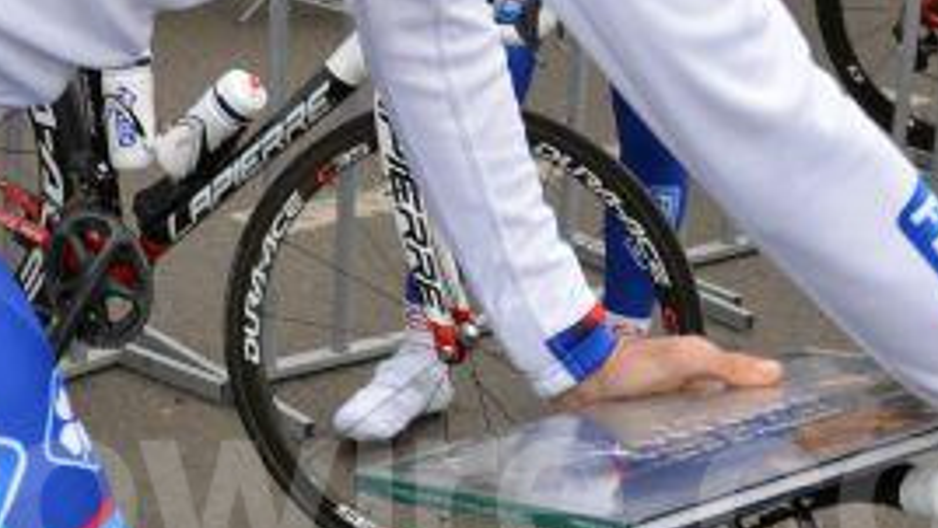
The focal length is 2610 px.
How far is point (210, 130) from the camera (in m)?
4.51
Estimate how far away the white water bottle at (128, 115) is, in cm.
444.5
